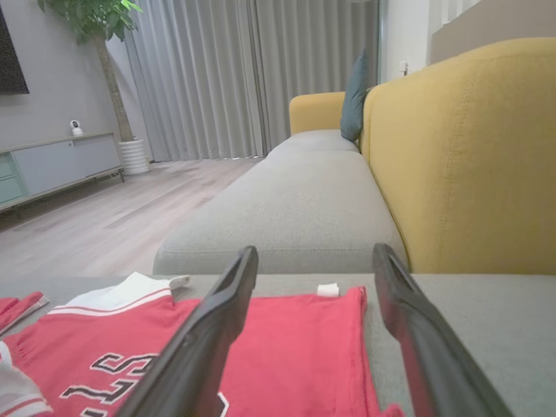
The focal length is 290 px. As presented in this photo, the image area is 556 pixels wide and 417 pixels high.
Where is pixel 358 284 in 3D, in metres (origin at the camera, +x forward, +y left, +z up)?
(0.369, -0.108, -0.102)

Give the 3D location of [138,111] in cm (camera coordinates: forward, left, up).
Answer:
(390.6, 174.8, 121.9)

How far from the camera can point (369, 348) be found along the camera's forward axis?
25.2 cm

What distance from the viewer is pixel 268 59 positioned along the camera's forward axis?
3.482 metres

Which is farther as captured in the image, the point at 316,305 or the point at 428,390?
the point at 316,305

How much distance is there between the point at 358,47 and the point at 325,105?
3.677 feet

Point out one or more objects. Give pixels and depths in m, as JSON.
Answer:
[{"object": "yellow backrest", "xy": [496, 156], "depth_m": 0.384}, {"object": "low cabinet", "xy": [28, 168], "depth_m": 2.179}]

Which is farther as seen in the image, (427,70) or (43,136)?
(43,136)

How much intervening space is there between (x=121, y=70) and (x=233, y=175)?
80.16 inches

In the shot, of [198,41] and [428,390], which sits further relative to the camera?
[198,41]

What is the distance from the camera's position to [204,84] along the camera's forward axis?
371.8cm

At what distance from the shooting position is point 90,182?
320.0cm

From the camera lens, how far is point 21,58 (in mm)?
2561

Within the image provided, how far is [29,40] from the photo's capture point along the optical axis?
2.632 metres

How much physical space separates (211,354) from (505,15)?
110.1cm

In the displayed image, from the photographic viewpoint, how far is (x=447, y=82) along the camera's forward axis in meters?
0.442

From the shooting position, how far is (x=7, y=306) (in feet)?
1.348

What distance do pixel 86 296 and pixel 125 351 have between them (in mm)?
159
